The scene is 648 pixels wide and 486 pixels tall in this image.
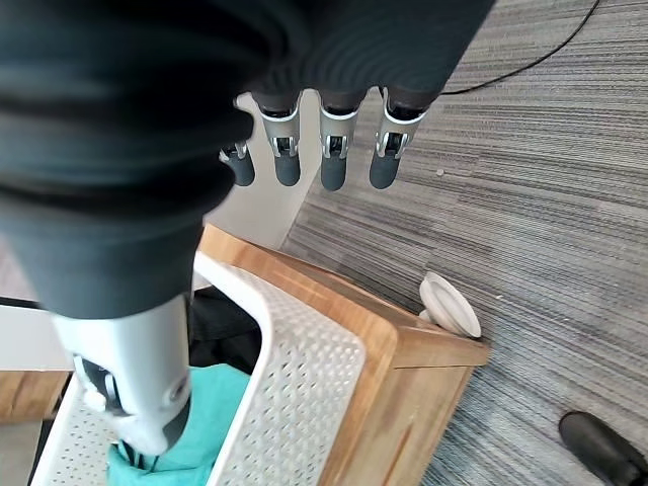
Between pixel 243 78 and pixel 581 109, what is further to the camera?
pixel 581 109

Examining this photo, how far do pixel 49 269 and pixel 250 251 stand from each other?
33.3 cm

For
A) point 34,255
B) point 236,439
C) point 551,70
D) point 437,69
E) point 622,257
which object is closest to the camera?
point 34,255

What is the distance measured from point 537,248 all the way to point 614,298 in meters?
0.123

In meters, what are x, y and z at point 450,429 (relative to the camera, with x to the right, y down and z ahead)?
(0.246, 0.301, 0.562)

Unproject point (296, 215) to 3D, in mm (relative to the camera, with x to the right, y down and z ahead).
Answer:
(-40, -128, 955)

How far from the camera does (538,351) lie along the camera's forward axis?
511 mm

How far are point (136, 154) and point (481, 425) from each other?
25.48 inches

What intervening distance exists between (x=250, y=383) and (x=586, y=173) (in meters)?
0.624

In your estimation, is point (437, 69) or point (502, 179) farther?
point (502, 179)

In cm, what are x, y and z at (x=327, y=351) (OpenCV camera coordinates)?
(1.4, 7.2, 24.6)

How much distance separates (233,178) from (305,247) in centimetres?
81.6

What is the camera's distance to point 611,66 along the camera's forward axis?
0.534 meters

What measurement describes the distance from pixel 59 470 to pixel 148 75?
1.537 feet

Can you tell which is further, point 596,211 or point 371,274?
point 371,274

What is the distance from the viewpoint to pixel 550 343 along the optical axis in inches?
19.84

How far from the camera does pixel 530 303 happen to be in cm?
53.1

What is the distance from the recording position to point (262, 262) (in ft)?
1.215

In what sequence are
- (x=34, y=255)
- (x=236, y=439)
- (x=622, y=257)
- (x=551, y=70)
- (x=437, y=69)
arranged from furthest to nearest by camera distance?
(x=551, y=70) > (x=622, y=257) > (x=236, y=439) > (x=437, y=69) > (x=34, y=255)

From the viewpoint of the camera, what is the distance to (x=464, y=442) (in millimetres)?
544

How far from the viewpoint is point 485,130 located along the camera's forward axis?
2.111 ft

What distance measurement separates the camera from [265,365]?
0.207 m

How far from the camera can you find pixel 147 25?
45 mm
